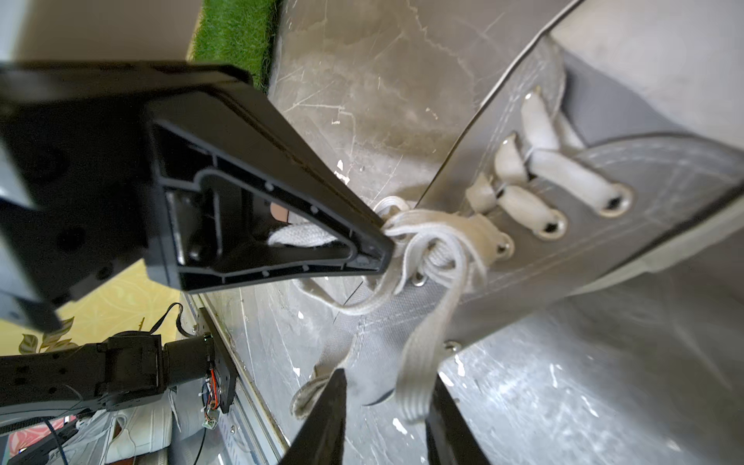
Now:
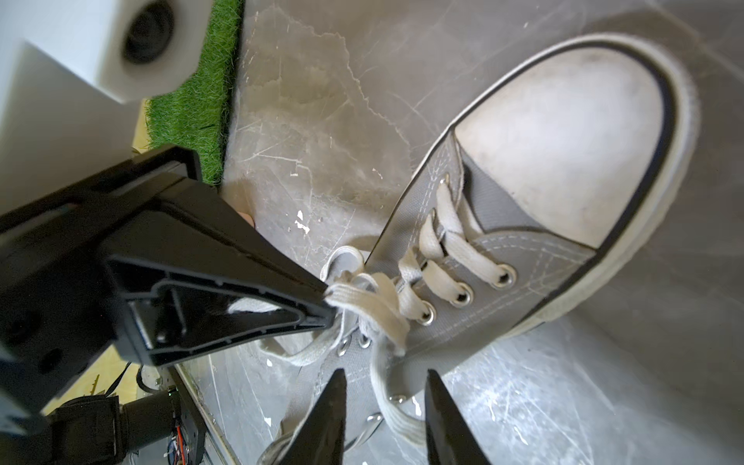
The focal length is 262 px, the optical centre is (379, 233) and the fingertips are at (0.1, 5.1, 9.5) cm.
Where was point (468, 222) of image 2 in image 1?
[565, 138]
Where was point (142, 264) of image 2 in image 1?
[188, 139]
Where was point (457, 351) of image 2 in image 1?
[531, 296]
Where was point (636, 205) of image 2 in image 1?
out of view
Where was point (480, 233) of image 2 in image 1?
[583, 149]
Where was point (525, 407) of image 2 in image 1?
[599, 375]
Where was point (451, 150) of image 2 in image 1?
[546, 54]
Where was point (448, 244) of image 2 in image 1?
[537, 165]
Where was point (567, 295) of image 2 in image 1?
[697, 233]
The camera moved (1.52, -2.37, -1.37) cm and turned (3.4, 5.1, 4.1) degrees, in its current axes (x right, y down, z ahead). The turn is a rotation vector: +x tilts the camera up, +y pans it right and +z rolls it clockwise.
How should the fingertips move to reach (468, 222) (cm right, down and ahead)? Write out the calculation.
In image 1: (565, 138)
Lens distortion: small
Without the rotation = (565, 138) rotated by (-3.4, -5.1, -4.1) degrees = (523, 149)
Shift in y = 149 - 222 = -73 px
Pixels from centre = 149 - 233 = -84 px
Depth = (focal length * move down - pixels from centre * move ahead) / shift = (262 * (-2.37) - (-84) * (-1.37)) / (-73) = (-620.94 - 115.08) / (-73) = -736.02 / (-73) = 10.1 cm
Right of the camera = (x - centre x) * depth / focal length = (468 - 379) * 10.1 / 262 = 3.4 cm
Down from the camera = (y - centre y) * depth / focal length = (222 - 233) * 10.1 / 262 = -0.4 cm
From the fingertips = (right, down, depth) - fingertips = (3.4, -0.4, 10.1) - (0.1, 5.1, 9.5) = (3.3, -5.5, 0.6) cm
Would the fingertips close on that exact spot? no
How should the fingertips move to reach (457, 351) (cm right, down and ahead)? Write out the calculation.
In image 1: (531, 296)
Lens distortion: small, but non-square pixels can throw off triangulation
Depth by eye ~ 11.1 cm
Right of the camera ~ 3.3 cm
Down from the camera ~ 4.7 cm
From the fingertips = (right, down, depth) - fingertips = (3.3, 4.7, 11.1) - (0.1, 5.1, 9.5) = (3.2, -0.4, 1.6) cm
Would the fingertips close on that exact spot? no
